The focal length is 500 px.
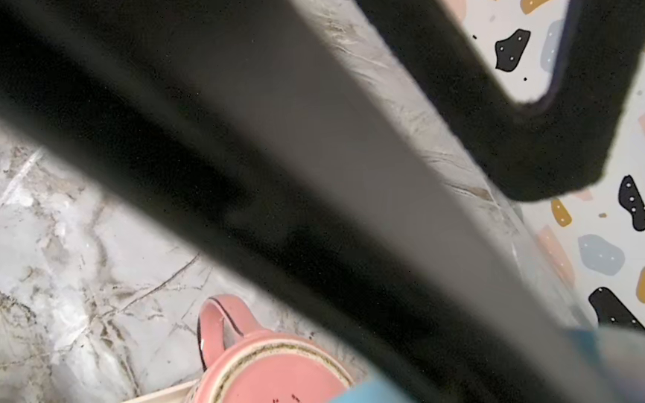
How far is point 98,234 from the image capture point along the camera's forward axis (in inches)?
13.61

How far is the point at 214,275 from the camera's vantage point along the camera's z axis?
1.199 ft

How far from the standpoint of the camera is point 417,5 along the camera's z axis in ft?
0.275

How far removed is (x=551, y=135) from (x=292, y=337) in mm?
164

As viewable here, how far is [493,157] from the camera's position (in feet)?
0.307

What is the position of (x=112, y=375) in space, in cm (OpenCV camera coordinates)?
(-13.4, 10.4, 30.1)

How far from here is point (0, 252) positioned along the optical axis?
12.22 inches

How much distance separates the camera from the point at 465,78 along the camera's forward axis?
0.288 ft

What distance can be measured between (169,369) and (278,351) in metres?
0.130

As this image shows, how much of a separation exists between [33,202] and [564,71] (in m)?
0.355

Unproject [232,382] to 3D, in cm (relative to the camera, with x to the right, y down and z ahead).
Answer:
(-4.0, 7.2, 20.9)

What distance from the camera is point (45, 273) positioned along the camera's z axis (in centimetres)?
31.6

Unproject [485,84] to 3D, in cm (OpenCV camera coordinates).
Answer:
(2.6, -1.8, 8.8)

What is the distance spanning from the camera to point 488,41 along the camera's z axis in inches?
21.74

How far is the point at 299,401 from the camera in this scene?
8.70 inches
